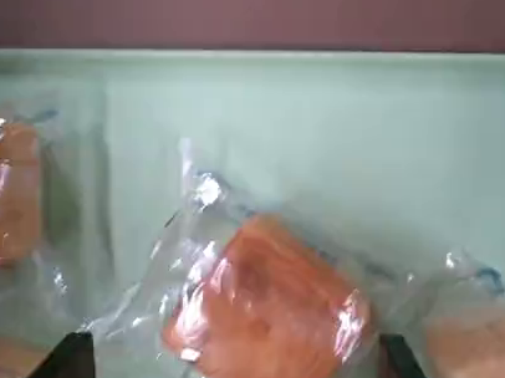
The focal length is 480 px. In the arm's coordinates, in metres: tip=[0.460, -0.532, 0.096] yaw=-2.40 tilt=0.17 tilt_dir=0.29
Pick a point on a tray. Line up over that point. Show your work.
Tray: pixel (413, 153)
Spot straight below the gripper: (265, 295)
Offset right in the picture ~ 0.067 m
Offset up in the picture ~ 0.061 m
Picture right, in the arm's axes = (cos(yaw), sin(yaw)) = (cos(-2.40), sin(-2.40)) = (-0.737, -0.675)
Picture up, in the arm's axes = (-sin(yaw), cos(yaw)) = (0.675, -0.737)
Move = offset right * picture right + offset up * picture up = 0.067 * (-0.737, -0.675) + 0.061 * (0.675, -0.737) = (-0.008, -0.090) m
Goal = tip + move = (0.460, -0.532) + (-0.008, -0.090) = (0.452, -0.622) m
Length of the move = sqrt((-0.008)**2 + (-0.090)**2) = 0.090 m
Already lined up (within 0.02 m)? 0.090 >= 0.02, so no
